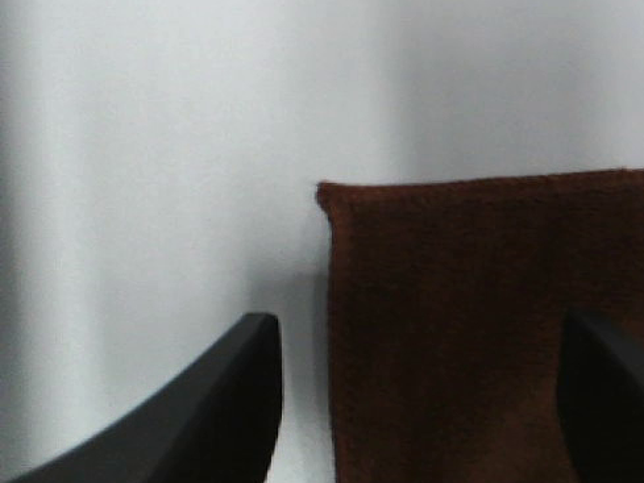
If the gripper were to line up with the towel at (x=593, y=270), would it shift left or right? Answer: right
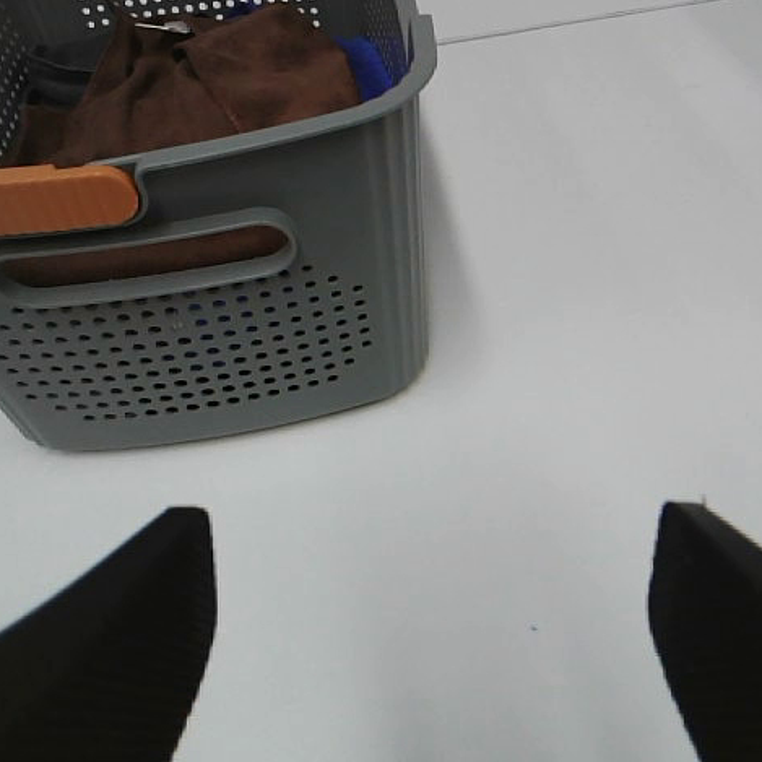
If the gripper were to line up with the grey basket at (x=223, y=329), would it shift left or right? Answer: left
